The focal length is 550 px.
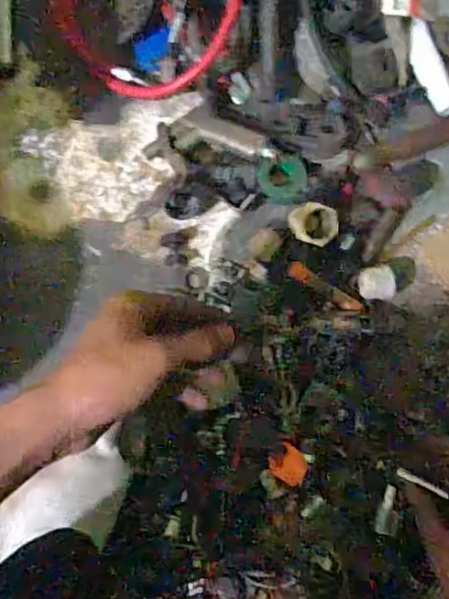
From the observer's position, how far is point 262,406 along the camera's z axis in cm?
48.4

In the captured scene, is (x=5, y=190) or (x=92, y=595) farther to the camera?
(x=5, y=190)

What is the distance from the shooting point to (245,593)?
484 mm

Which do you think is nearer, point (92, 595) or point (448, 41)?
point (92, 595)

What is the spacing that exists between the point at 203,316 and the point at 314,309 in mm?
96

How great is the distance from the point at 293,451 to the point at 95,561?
190 millimetres

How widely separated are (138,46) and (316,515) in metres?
0.451

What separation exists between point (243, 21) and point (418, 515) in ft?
1.473

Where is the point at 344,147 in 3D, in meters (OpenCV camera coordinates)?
(0.109, -0.139, 0.504)

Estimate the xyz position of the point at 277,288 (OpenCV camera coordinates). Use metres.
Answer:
(0.046, -0.010, 0.487)

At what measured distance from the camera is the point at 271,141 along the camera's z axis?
499 millimetres

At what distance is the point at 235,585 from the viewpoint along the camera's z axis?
0.485 m

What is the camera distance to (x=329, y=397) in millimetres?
476

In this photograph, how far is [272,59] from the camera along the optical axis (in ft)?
1.681

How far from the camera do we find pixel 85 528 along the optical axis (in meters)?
0.466

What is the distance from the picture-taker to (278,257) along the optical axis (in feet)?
1.615

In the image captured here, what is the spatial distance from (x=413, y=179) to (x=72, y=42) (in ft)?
1.147

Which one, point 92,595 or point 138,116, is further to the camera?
point 138,116

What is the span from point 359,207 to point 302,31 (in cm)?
17.3

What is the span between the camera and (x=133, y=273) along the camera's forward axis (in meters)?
0.523

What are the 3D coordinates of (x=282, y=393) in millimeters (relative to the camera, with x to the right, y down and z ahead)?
(49, 80, 481)
